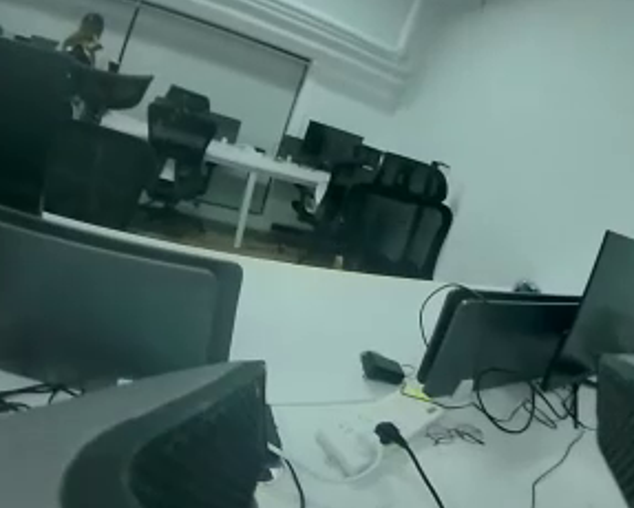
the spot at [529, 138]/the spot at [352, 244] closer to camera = The spot at [352, 244]
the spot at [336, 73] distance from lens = 3.16 meters
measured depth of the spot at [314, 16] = 2.33 meters
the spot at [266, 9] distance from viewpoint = 2.49 meters
